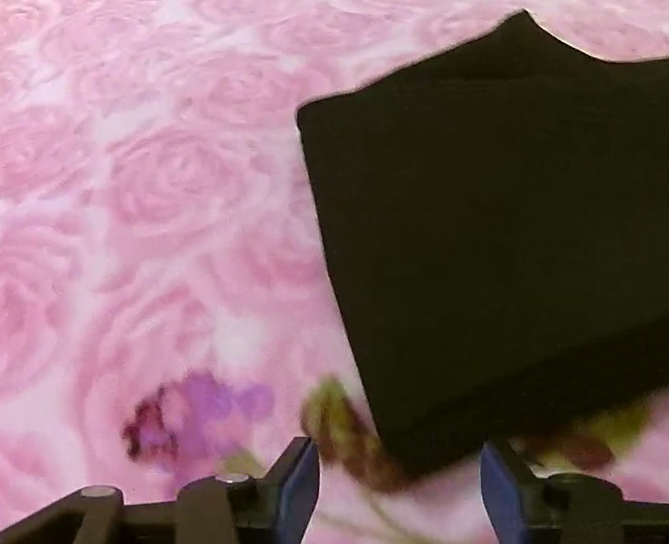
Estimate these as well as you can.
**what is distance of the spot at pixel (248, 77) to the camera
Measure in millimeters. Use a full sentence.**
Looking through the camera, the spot at pixel (248, 77) is about 436 millimeters away.

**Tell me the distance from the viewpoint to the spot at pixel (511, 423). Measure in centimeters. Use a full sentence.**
Along the camera's viewing axis, the spot at pixel (511, 423) is 22.0 centimeters out.

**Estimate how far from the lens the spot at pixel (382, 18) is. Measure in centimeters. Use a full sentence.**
The spot at pixel (382, 18) sits 49.0 centimeters from the camera.

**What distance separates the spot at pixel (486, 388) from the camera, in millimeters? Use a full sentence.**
The spot at pixel (486, 388) sits 222 millimeters from the camera.

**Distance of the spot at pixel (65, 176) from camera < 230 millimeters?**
No.

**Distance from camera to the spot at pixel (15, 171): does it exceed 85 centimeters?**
No.

